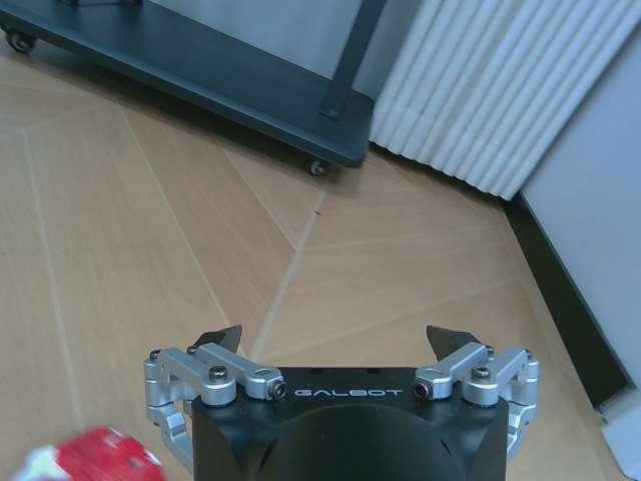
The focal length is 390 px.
the spot at (461, 65) ↔ the wrapper seen at (95, 456) distance (meters) ... 0.87
lens-to-spot at (97, 119) distance (meters) ... 0.61
the wrapper seen at (95, 456) depth (from camera) (meters) ... 0.24
more remote of the spot at (387, 50) and the spot at (461, 65) ... spot at (387, 50)
sensor-to-spot at (244, 39) distance (meters) ... 1.00
